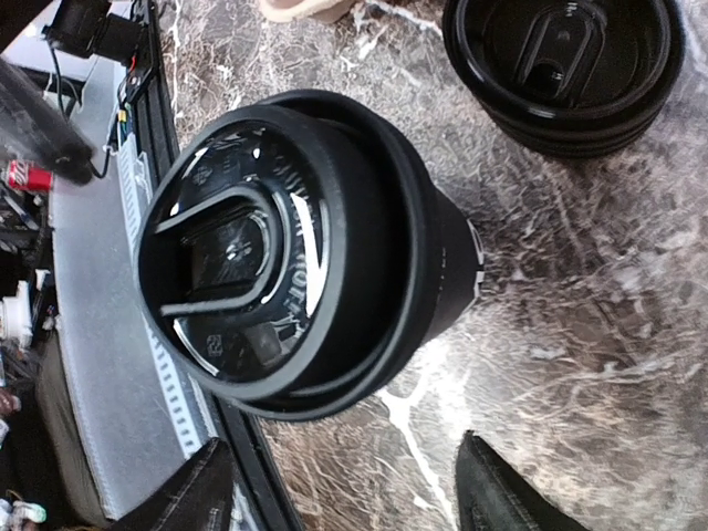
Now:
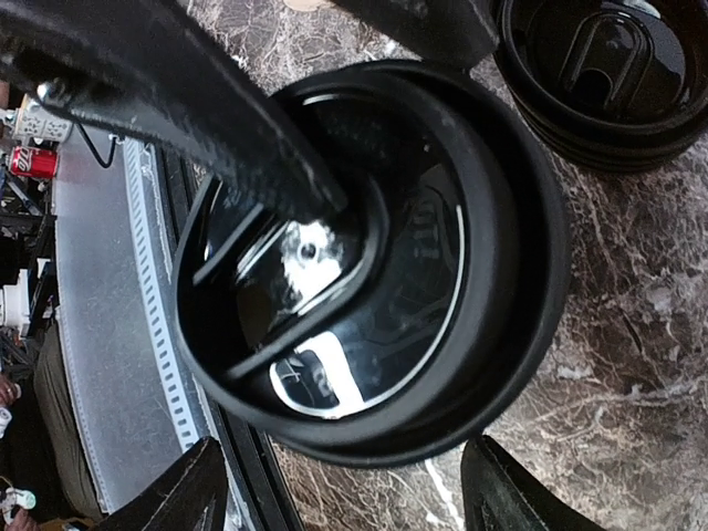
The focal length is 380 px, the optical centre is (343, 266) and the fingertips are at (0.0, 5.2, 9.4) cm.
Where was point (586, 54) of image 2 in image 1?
[539, 48]
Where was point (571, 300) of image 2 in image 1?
[540, 283]
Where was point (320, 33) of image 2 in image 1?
[299, 41]
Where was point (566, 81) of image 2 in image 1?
[520, 75]
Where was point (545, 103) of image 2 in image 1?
[499, 97]
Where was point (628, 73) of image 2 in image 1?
[581, 61]
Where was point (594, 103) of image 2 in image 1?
[548, 93]
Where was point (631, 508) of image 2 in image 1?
[613, 485]
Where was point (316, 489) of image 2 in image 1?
[310, 478]
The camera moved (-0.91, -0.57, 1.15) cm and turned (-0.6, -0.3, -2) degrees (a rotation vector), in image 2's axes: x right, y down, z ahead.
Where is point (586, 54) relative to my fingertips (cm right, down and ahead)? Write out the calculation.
Same point in image 1: (539, 48)
Lens distortion: too large to triangulate
Estimated depth ≈ 10.1 cm
Right of the camera ≈ 8.6 cm
Down from the camera ≈ -7.5 cm
From the fingertips = (right, down, depth) - fingertips = (8.6, -7.5, 10.1) - (0.0, 5.2, 9.4) = (8.6, -12.7, 0.7) cm
Between the fingers? no
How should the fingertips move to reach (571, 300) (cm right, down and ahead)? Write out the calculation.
Same point in image 1: (540, 283)
Lens distortion: too large to triangulate
Estimated depth ≈ 14.2 cm
Right of the camera ≈ 9.7 cm
Down from the camera ≈ 1.5 cm
From the fingertips = (right, down, depth) - fingertips = (9.7, 1.5, 14.2) - (0.0, 5.2, 9.4) = (9.7, -3.7, 4.8) cm
Between the fingers? no
